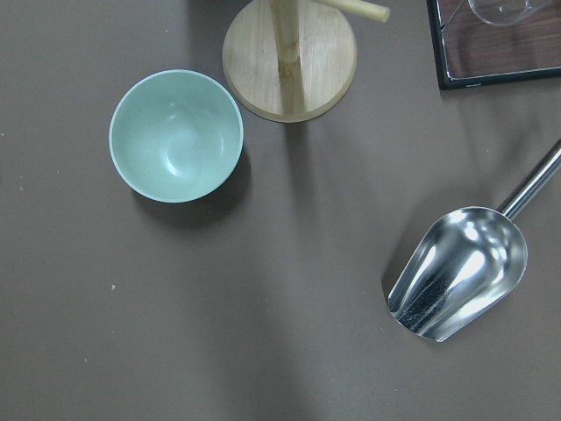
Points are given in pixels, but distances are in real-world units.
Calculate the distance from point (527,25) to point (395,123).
Roughly 18.0 cm.
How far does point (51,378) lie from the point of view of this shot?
Roughly 44.4 cm.
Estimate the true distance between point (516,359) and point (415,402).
Roughly 11.4 cm.
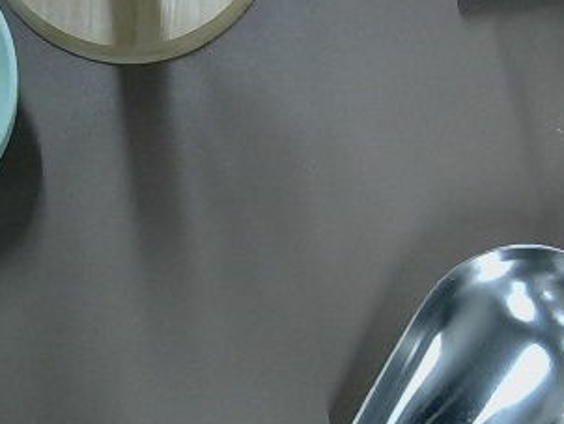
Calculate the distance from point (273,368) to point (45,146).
Roughly 15.9 cm.
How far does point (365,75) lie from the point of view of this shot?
Roughly 44.9 cm.
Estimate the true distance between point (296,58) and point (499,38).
Roughly 10.3 cm.
